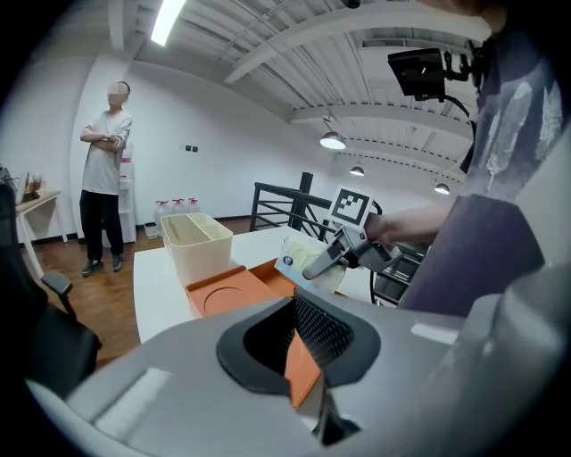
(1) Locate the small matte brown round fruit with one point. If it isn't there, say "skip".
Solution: skip
